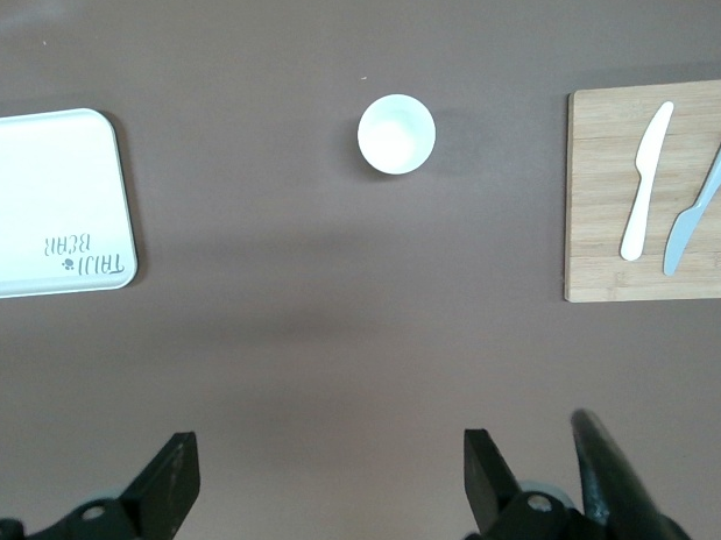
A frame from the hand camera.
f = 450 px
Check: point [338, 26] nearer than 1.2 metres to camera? Yep.
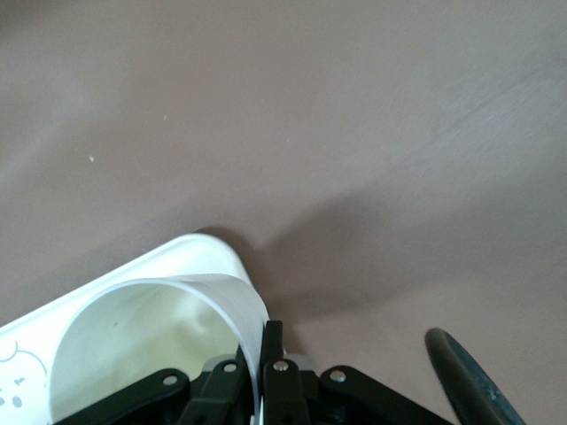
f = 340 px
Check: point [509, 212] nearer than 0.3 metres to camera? Yep.
